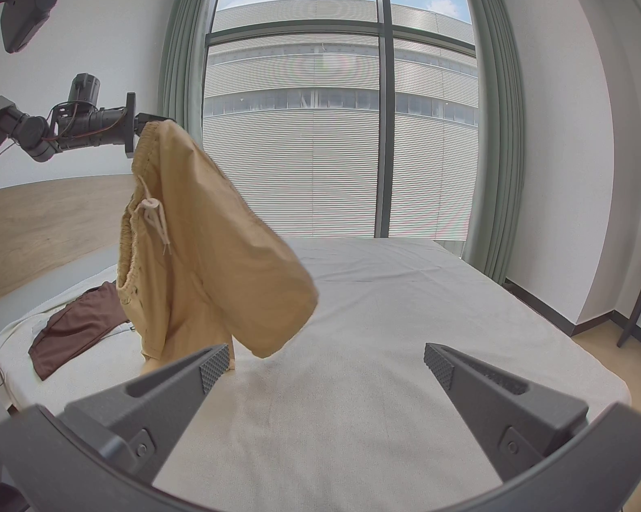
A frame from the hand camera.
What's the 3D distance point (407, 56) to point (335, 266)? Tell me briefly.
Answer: Looks like 160.4 cm.
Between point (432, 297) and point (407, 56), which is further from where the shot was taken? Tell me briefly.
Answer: Point (407, 56) is more distant.
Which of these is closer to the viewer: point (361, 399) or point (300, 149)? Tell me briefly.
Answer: Point (361, 399) sits closer.
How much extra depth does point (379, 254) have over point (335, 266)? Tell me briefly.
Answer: It's 15.1 cm deeper.
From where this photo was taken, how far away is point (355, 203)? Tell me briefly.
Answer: The depth is 152.9 cm.
